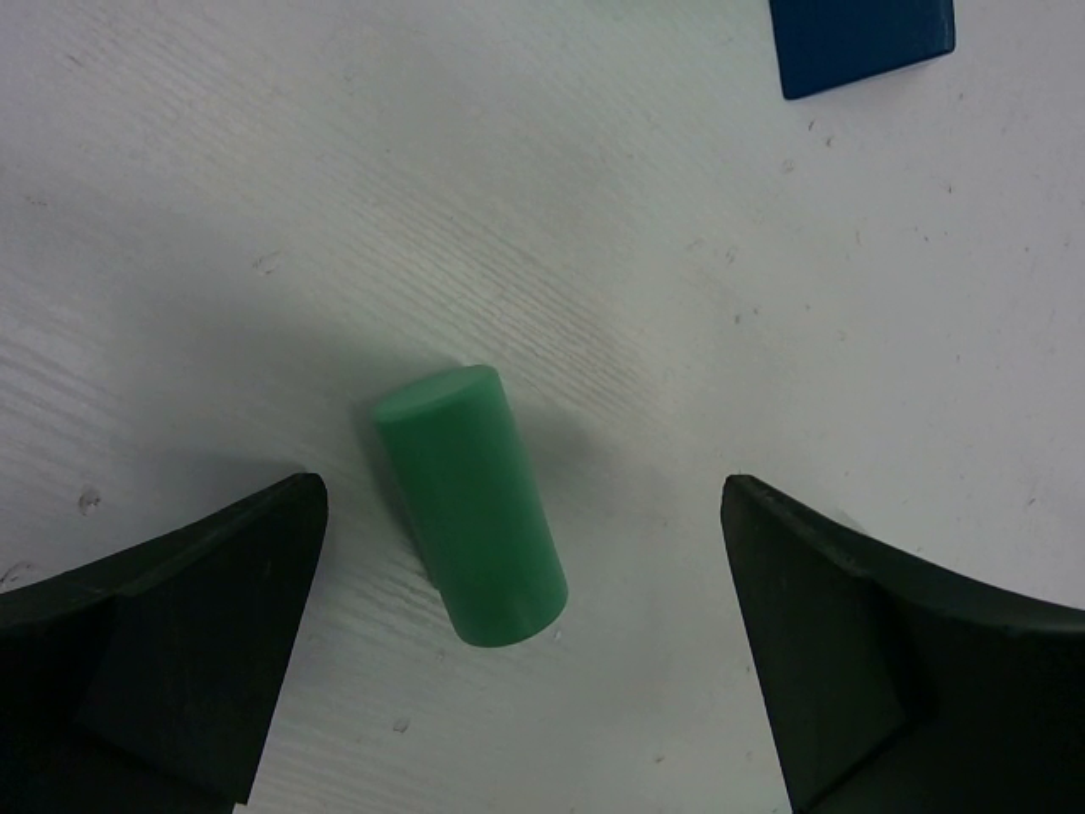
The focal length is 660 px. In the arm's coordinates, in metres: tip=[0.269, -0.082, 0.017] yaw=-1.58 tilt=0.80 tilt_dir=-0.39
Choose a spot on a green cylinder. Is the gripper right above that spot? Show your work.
Green cylinder: at (467, 511)
Where the gripper would land: (516, 521)
Offset right in the image ≈ -0.013 m
Offset up in the image ≈ 0.005 m
Image right, in the arm's axes = (cos(yaw), sin(yaw)) = (cos(-1.58), sin(-1.58)) = (-0.009, -1.000)
Image up, in the arm's axes = (-sin(yaw), cos(yaw)) = (1.000, -0.009)
Move = offset right × image right + offset up × image up = -0.013 × (-0.009, -1.000) + 0.005 × (1.000, -0.009) = (0.005, 0.013) m
Target = tip + move = (0.269, -0.082) + (0.005, 0.013) = (0.274, -0.069) m
Distance to move = √(0.005² + 0.013²) = 0.014 m
Lined up (within 0.02 m)? 0.014 < 0.02, so yes
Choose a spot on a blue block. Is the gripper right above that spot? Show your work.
Blue block: at (856, 41)
Where the gripper would land: (516, 521)
Offset right in the image ≈ 0.093 m
Offset up in the image ≈ 0.118 m
Image right, in the arm's axes = (cos(yaw), sin(yaw)) = (cos(-1.58), sin(-1.58)) = (-0.009, -1.000)
Image up, in the arm's axes = (-sin(yaw), cos(yaw)) = (1.000, -0.009)
Move = offset right × image right + offset up × image up = 0.093 × (-0.009, -1.000) + 0.118 × (1.000, -0.009) = (0.117, -0.094) m
Target = tip + move = (0.269, -0.082) + (0.117, -0.094) = (0.386, -0.176) m
Distance to move = √(0.117² + (-0.094)²) = 0.150 m
Lined up (within 0.02 m)? 0.150 ≥ 0.02, so no
